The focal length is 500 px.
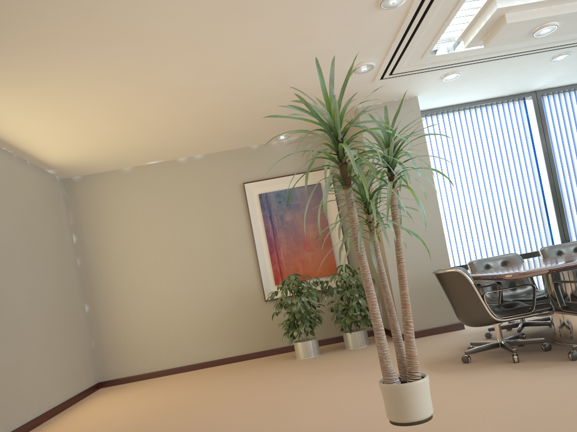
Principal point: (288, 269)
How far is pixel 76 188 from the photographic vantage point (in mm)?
7124

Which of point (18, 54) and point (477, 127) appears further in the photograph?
point (477, 127)

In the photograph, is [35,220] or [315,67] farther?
[35,220]

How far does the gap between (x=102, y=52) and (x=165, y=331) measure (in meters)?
4.13

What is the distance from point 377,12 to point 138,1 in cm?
192

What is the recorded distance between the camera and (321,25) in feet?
13.5

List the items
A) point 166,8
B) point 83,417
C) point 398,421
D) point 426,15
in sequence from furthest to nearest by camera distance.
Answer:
point 83,417 > point 426,15 > point 166,8 > point 398,421

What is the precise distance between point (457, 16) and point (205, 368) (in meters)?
5.26

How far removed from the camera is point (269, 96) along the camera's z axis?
5457 mm

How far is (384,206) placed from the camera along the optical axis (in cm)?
632

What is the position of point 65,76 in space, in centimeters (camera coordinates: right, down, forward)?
(-187, -162, 418)

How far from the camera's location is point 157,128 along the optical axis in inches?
228

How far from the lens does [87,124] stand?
17.4 feet

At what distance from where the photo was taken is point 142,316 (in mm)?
7099

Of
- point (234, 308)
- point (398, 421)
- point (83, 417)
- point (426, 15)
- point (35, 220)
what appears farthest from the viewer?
point (234, 308)

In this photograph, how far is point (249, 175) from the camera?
721 centimetres

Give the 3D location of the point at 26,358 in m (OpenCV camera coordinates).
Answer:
(-2.75, 0.94, 5.22)

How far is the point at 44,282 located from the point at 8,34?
3222 millimetres

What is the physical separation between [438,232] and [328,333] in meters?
2.11

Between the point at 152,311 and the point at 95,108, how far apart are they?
10.2 ft

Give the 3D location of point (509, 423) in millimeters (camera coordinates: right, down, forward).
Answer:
(1227, 862, 2756)

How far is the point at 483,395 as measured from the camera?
11.0 feet

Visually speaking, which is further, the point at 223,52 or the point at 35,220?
the point at 35,220
